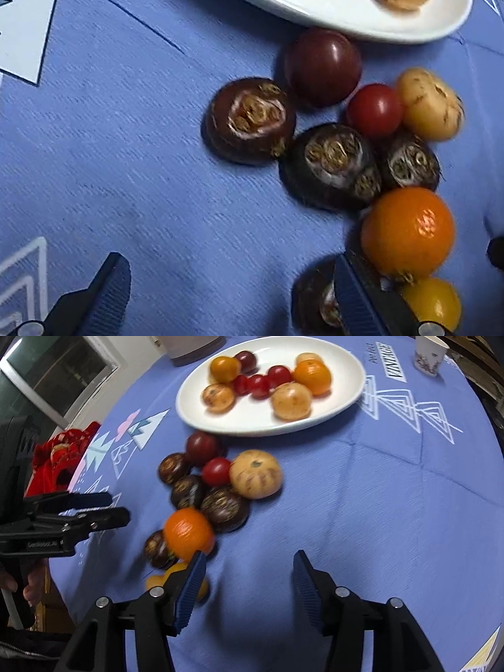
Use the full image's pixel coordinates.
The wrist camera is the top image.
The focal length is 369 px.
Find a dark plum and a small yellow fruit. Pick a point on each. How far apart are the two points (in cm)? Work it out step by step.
Dark plum: pixel (322, 67), depth ≈ 16.2 cm
Small yellow fruit: pixel (431, 302), depth ≈ 14.7 cm
Offset across the image ≈ 12.2 cm
Depth offset = 16.2 - 14.7 = 1.5 cm
Total distance = sqrt(offset across the image^2 + depth offset^2) = sqrt(12.2^2 + 1.5^2) = 12.3 cm
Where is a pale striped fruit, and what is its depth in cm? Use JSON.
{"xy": [429, 103], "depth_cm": 17.2}
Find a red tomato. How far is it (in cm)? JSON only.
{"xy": [375, 110], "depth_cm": 17.2}
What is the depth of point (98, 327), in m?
0.088
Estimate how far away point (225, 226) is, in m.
0.166
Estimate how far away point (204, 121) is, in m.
0.177
